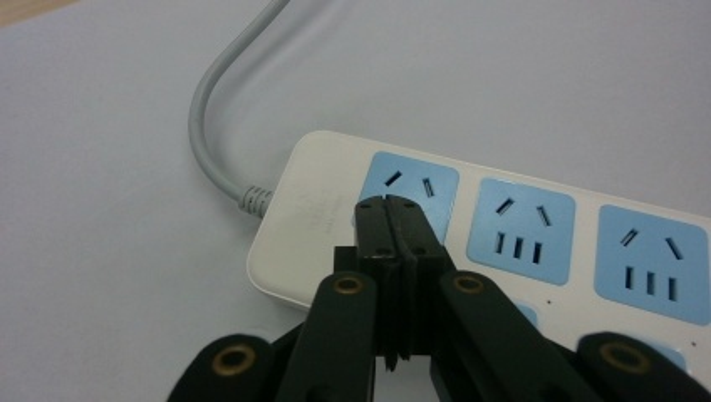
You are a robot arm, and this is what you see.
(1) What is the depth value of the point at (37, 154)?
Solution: 19.6cm
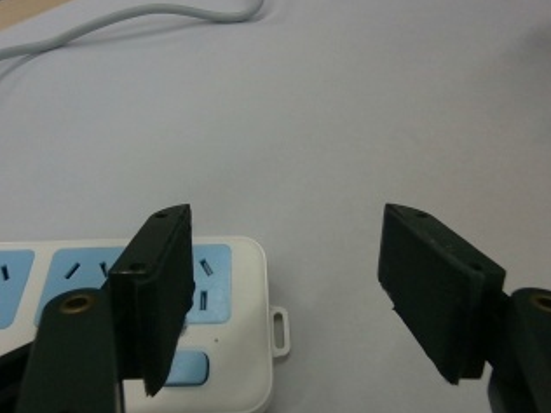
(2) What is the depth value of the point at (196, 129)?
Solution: 24.5cm
